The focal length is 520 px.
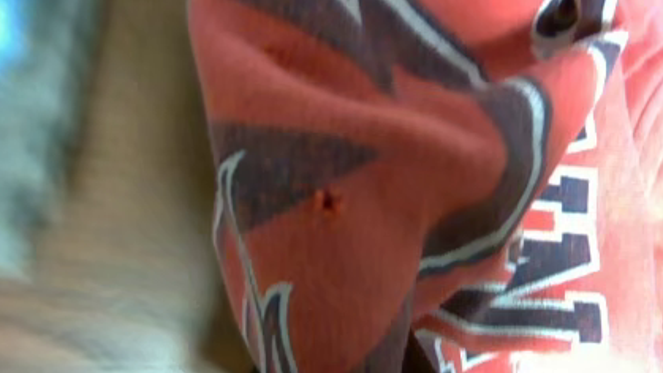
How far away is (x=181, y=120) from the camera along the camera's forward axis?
0.198 meters

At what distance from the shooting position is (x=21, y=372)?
0.187m

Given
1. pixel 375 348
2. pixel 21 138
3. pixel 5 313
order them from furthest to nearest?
pixel 5 313 → pixel 21 138 → pixel 375 348

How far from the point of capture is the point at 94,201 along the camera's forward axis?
0.630 feet

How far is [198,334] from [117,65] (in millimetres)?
106

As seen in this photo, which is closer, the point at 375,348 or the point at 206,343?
the point at 375,348

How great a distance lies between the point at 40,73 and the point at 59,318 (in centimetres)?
8.9

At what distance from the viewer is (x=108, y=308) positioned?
0.193m

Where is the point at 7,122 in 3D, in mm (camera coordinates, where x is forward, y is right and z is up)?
(156, -98, 19)

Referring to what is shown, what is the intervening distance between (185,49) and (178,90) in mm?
16

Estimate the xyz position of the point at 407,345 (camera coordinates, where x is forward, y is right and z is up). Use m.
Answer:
(0.081, 0.012, -0.025)

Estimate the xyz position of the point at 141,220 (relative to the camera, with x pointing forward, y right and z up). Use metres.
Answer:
(0.195, -0.071, -0.013)

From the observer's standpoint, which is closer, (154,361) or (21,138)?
(21,138)

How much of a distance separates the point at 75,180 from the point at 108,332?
57mm

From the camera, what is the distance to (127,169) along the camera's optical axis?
19.4 centimetres

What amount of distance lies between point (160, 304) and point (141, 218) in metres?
0.033

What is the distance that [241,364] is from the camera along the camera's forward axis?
0.663ft

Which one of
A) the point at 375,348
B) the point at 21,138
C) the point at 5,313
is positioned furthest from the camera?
the point at 5,313

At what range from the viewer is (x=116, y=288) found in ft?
0.634

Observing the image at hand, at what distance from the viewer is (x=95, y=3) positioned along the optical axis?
0.192m

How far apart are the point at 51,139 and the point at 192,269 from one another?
2.70 inches

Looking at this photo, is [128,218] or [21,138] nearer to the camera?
[21,138]

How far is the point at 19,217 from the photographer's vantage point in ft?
0.549
